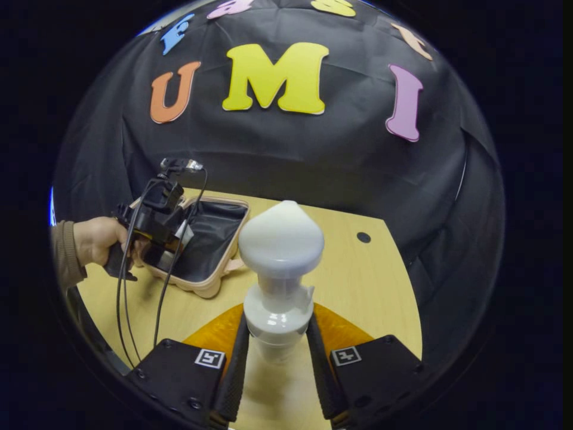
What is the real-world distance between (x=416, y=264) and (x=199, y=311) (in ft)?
3.85

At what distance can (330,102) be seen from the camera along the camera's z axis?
552mm

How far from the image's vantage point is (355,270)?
504 millimetres

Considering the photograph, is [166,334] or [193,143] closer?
[166,334]

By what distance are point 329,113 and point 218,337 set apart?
70.3 centimetres

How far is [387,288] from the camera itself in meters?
0.45

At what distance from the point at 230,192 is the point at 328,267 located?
0.52 meters

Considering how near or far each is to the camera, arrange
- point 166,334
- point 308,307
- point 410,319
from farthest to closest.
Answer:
point 410,319
point 166,334
point 308,307

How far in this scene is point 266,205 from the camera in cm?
74.3

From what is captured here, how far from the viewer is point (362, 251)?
579 millimetres

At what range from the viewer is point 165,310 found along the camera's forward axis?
32.7 cm

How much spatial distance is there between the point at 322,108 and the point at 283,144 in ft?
0.67

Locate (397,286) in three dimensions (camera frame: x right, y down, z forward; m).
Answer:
(0.324, 0.221, 0.460)

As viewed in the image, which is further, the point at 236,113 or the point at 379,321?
the point at 236,113

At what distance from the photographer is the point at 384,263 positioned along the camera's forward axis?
0.54 meters

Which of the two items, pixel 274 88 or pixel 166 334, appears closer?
pixel 166 334

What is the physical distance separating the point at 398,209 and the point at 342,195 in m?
0.27

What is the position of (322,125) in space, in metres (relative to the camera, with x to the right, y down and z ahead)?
(0.127, -0.347, 0.601)

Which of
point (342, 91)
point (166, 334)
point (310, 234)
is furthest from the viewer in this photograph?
point (342, 91)

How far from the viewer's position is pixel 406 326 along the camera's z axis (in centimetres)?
34.6

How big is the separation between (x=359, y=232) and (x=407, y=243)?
0.46m

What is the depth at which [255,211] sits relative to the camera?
27.53 inches

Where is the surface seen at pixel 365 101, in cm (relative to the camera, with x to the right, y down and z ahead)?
(27.3, -44.2, 52.4)
